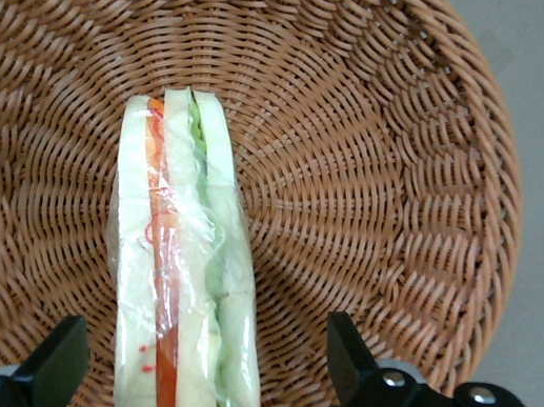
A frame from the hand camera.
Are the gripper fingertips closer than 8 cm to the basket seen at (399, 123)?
No
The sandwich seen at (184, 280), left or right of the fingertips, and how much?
0.5 cm to the left
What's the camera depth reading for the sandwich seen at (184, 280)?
14.1 cm
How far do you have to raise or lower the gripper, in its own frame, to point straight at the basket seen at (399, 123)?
6.7 cm up
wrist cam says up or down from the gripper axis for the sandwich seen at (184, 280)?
Up
